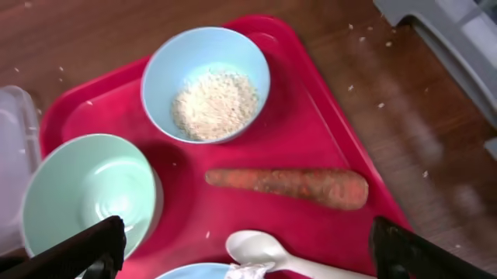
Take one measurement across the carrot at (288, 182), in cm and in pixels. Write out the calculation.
Physical span ≈ 14.5 cm
Opposite edges: (205, 173), (368, 192)
Apparent span = √((368 - 205)² + (192 - 173)²) = 164 px
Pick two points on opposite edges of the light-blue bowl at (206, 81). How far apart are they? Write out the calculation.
Physical span ≈ 12.0 cm
Opposite edges: (142, 85), (269, 85)
Apparent span = 269 - 142 = 127 px
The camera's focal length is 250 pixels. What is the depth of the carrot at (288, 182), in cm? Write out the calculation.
Depth = focal length × physical span / apparent span = 250 × 14.5 / 164 = 22.1 cm
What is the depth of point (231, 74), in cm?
27.2
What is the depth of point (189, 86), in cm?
27.6
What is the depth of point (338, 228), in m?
0.23
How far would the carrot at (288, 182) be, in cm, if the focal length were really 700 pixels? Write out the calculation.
Depth = focal length × physical span / apparent span = 700 × 14.5 / 164 = 61.9 cm
